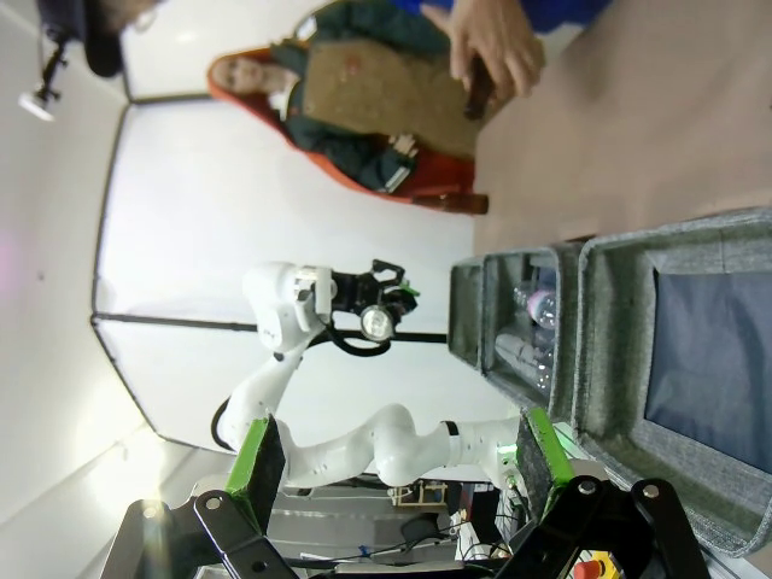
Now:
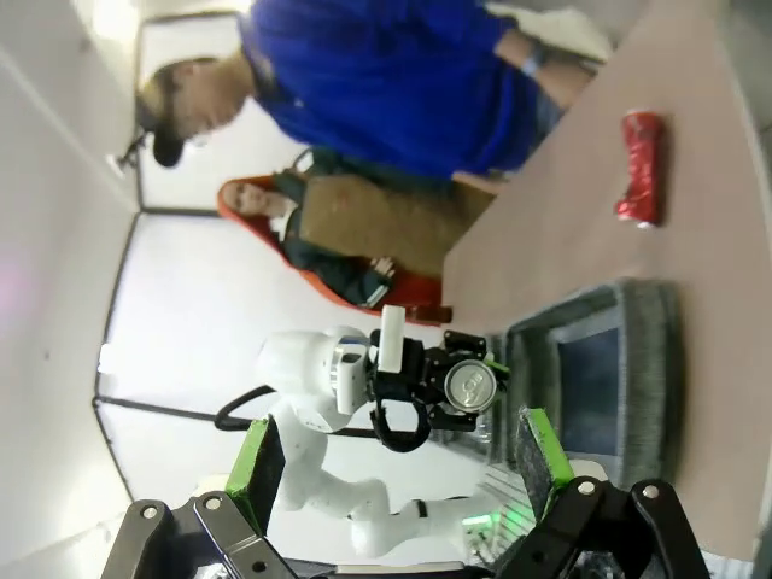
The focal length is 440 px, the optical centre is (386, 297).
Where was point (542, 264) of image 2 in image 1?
[623, 153]
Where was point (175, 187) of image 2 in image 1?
[165, 71]
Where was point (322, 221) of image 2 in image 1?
[329, 95]
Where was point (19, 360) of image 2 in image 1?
[12, 288]
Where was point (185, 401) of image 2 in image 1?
[188, 308]
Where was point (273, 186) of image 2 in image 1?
[270, 58]
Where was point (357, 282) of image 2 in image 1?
[374, 164]
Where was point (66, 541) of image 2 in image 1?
[80, 471]
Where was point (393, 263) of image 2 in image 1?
[415, 141]
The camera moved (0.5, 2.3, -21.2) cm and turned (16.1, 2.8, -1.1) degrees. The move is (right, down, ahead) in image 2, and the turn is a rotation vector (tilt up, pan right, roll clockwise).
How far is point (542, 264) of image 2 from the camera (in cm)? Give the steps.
Match in image 1: (623, 153)
Lens distortion: too large to triangulate
Depth by eye ≈ 73.3 cm
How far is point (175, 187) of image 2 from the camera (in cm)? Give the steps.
Match in image 1: (165, 71)
Lens distortion: too large to triangulate
Depth by eye ≈ 185.6 cm
